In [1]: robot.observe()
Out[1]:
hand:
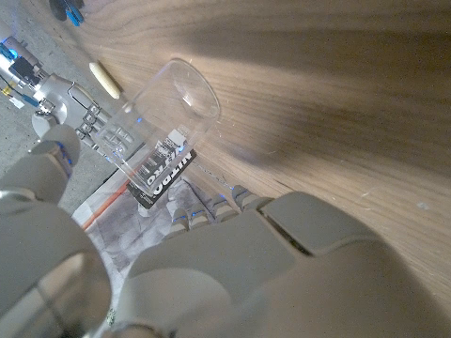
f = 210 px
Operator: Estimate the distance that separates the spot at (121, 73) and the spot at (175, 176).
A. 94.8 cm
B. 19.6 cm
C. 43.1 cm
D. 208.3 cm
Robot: B
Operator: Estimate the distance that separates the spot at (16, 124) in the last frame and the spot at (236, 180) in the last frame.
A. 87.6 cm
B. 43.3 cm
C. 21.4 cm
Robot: A
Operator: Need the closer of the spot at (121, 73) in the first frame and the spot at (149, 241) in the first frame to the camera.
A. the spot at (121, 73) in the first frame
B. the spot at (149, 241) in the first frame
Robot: A
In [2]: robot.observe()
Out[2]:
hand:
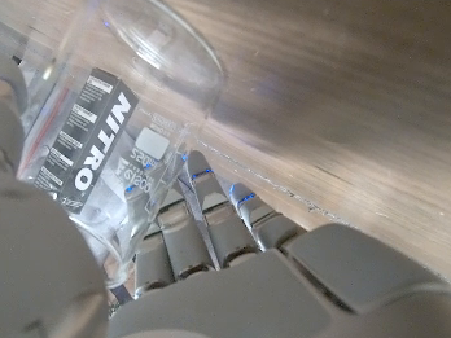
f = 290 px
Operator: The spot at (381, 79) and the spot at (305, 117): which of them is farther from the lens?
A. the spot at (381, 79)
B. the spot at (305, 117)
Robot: B
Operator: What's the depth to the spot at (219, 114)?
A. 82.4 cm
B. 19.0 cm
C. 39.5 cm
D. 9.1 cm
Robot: B
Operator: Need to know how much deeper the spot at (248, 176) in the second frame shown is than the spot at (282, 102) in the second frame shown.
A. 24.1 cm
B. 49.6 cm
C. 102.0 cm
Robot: A
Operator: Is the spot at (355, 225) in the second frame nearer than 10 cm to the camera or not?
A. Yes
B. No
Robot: B
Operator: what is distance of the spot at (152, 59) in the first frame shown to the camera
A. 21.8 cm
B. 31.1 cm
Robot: A
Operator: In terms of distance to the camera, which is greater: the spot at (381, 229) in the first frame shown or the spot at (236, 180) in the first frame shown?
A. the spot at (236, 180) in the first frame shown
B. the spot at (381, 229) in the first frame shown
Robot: A
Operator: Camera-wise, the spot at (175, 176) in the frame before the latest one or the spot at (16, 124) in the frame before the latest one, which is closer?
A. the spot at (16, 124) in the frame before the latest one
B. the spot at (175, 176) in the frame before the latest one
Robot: B
